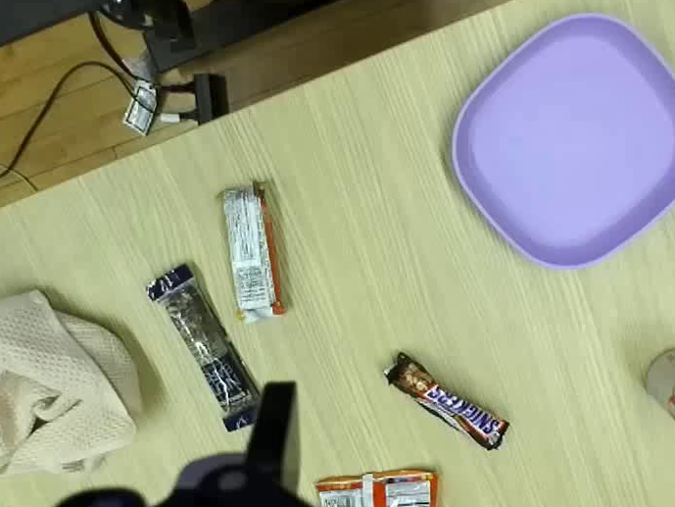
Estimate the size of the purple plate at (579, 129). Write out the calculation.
Actual size ≈ 18.5 cm
Edge pixels: (506, 59), (647, 225)
Size in the image = √((647 - 506)² + (225 - 59)²) = 218 px
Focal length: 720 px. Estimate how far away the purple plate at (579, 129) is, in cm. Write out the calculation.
Depth = focal length × actual size / size in the image = 720 × 18.5 / 218 = 61.1 cm
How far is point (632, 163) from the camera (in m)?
0.617
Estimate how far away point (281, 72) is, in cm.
130.5
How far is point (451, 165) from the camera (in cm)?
63.1
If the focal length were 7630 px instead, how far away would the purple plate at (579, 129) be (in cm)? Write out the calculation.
Depth = focal length × actual size / size in the image = 7630 × 18.5 / 218 = 647.5 cm
